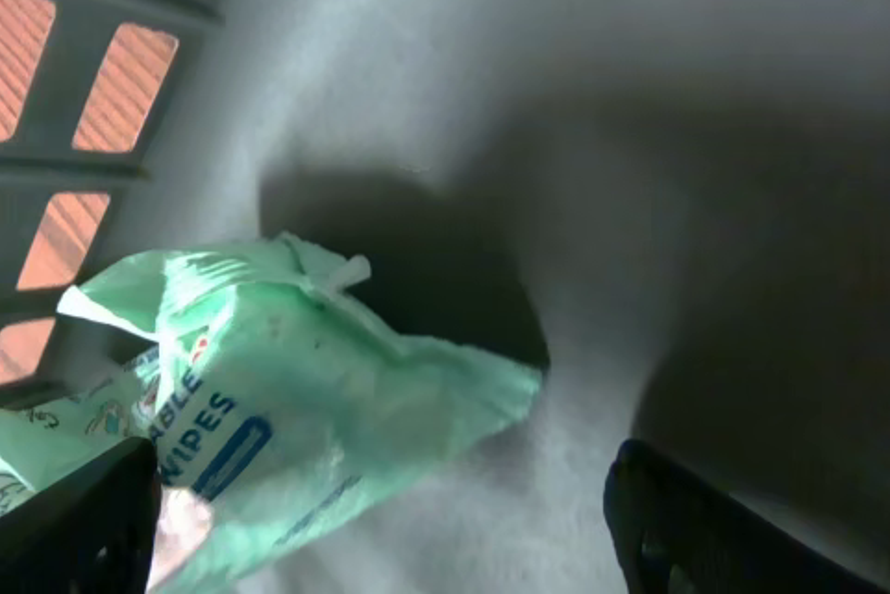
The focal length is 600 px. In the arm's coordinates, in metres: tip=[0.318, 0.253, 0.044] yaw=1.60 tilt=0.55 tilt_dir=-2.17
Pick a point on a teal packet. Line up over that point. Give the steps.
Teal packet: at (319, 408)
Where the gripper would land: (374, 474)
Gap right in the picture ≈ -0.008 m
Gap up in the picture ≈ 0.011 m
Picture right, in the arm's axes = (cos(yaw), sin(yaw)) = (cos(1.60), sin(1.60)) = (-0.029, 1.000)
Picture up, in the arm's axes = (-sin(yaw), cos(yaw)) = (-1.000, -0.029)
Move = gap right × picture right + gap up × picture up = -0.008 × (-0.029, 1.000) + 0.011 × (-1.000, -0.029) = (-0.011, -0.008) m
Goal = tip + move = (0.318, 0.253) + (-0.011, -0.008) = (0.307, 0.245) m
Distance to move = √((-0.011)² + (-0.008)²) = 0.014 m
Already lined up (within 0.02 m)? 0.014 < 0.02, so yes
